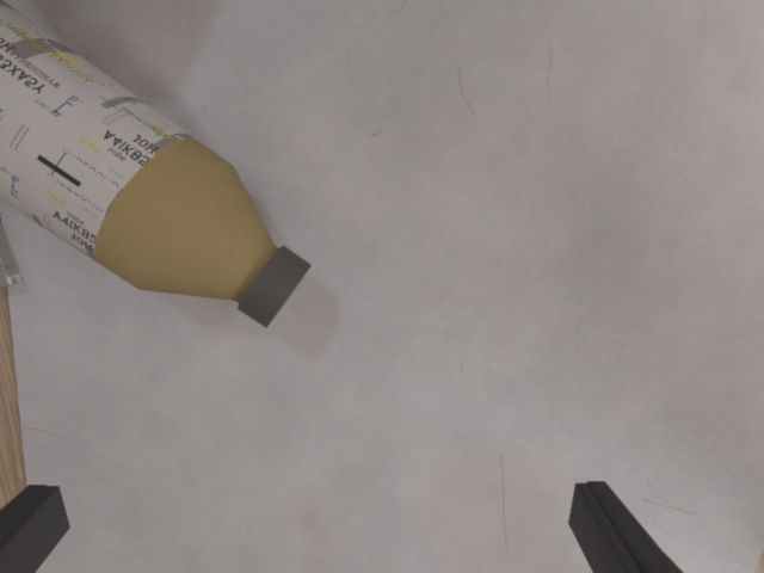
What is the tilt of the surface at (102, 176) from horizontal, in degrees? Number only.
17
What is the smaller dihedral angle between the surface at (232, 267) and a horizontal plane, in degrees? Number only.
29
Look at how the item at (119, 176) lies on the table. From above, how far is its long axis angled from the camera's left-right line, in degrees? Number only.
36
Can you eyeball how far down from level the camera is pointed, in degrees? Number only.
75
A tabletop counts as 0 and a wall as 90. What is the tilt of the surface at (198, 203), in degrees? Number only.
47
